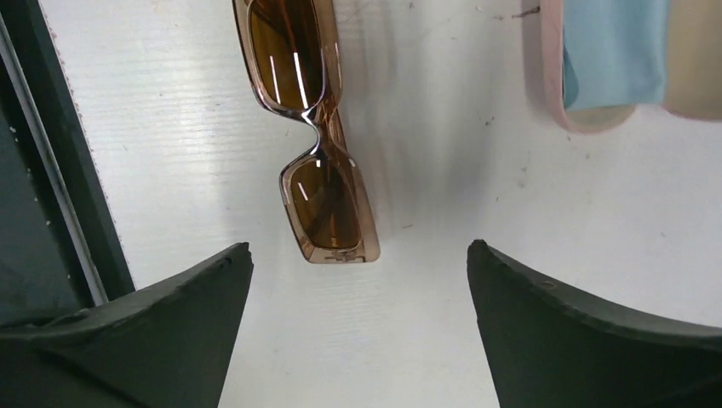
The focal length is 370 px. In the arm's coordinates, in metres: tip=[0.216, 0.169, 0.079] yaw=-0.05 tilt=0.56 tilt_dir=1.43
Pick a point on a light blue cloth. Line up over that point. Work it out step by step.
Light blue cloth: pixel (615, 29)
Going straight down, the gripper lands at: (347, 211)
Error right in the image ≈ 0.130 m
Error up in the image ≈ 0.087 m
Image right, in the arm's axes = (cos(yaw), sin(yaw)) = (cos(-0.05), sin(-0.05)) = (0.999, -0.050)
Image up, in the arm's axes = (-sin(yaw), cos(yaw)) = (0.050, 0.999)
Move = error right × image right + error up × image up = 0.130 × (0.999, -0.050) + 0.087 × (0.050, 0.999) = (0.134, 0.080) m
Target = tip + move = (0.216, 0.169) + (0.134, 0.080) = (0.350, 0.249) m
Distance to move = √(0.134² + 0.080²) = 0.156 m
Lined up before the move (within 0.02 m)? 0.156 ≥ 0.02, so no
